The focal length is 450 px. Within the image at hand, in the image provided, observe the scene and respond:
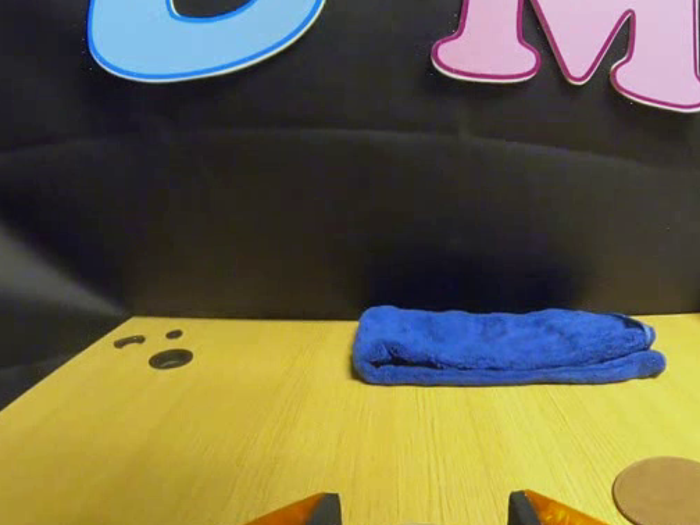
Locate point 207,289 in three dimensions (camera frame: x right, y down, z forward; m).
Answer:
(-0.199, 0.039, 0.604)

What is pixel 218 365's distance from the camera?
51.3cm

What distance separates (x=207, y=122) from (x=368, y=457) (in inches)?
17.03

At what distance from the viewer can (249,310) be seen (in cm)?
61.5

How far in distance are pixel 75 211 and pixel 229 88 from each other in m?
0.290

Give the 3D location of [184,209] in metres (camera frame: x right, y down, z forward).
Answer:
(-0.212, -0.079, 0.543)

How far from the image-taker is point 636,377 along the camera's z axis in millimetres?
401

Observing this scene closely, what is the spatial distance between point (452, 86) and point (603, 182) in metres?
0.229

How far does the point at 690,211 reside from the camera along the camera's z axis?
1.596ft

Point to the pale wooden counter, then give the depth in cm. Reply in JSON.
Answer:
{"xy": [303, 440], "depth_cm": 35.3}

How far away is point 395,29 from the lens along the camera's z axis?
0.429m

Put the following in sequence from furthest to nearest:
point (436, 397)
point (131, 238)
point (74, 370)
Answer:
1. point (131, 238)
2. point (74, 370)
3. point (436, 397)

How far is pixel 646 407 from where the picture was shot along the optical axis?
343 mm

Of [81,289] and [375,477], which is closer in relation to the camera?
[375,477]

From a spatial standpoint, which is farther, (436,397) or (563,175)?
(563,175)

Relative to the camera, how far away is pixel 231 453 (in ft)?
1.096

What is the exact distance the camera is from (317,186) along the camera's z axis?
521 mm

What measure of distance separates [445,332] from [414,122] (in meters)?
0.284
